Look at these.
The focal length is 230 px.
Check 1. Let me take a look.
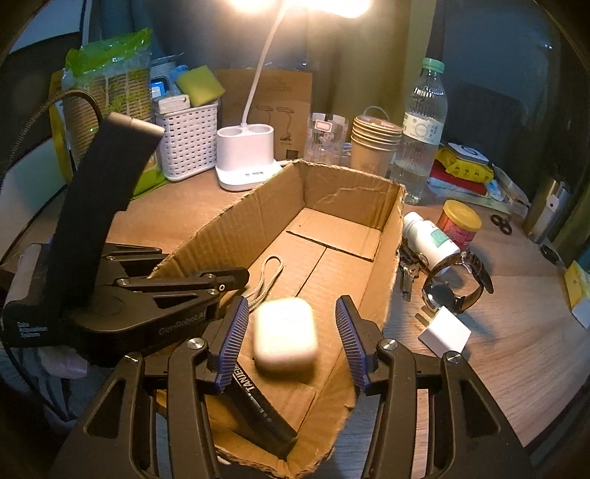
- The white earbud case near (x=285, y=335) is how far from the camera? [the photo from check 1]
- 14.4 cm
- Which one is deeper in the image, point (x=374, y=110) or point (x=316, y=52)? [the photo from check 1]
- point (x=374, y=110)
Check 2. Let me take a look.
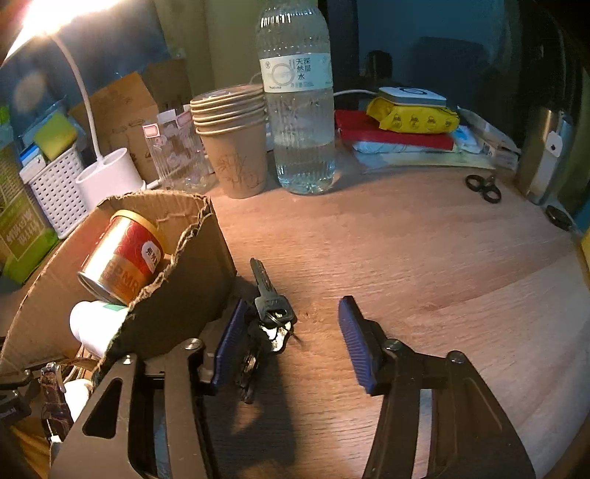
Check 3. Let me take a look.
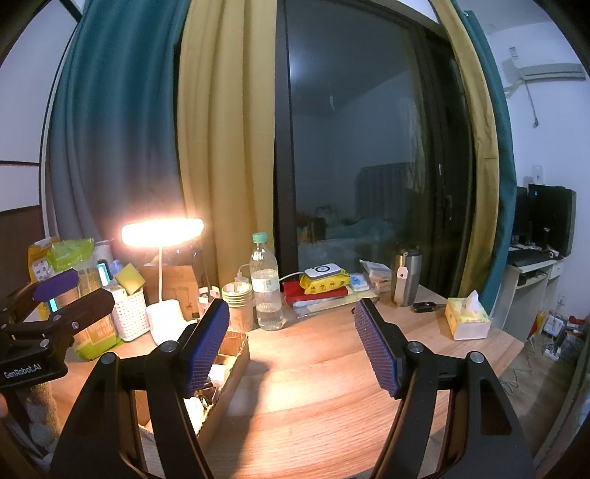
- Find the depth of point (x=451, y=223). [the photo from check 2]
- 18.4 cm
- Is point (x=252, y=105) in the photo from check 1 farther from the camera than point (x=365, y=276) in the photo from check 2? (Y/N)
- Y
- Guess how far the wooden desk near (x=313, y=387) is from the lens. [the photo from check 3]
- 33.3 cm
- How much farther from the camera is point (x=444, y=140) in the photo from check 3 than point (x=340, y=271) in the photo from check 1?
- 67.3 cm
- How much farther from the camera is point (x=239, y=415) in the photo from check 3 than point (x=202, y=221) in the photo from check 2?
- 16.7 cm
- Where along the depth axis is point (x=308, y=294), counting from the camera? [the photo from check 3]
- 62.1 cm
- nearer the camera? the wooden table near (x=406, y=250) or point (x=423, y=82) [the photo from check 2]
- the wooden table near (x=406, y=250)
